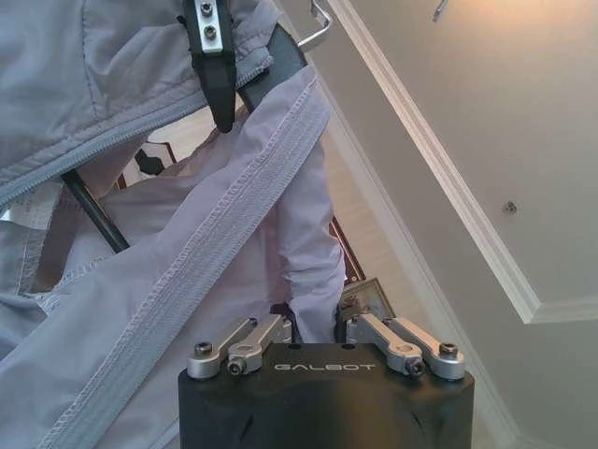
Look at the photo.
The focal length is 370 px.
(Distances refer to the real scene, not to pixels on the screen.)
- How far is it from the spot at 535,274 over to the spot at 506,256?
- 0.22 metres.
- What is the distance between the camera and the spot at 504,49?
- 1.99 metres.
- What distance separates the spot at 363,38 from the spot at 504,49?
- 1.53 metres.
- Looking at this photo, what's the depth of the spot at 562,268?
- 2.20 metres.
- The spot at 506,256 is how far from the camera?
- 2.59 metres.
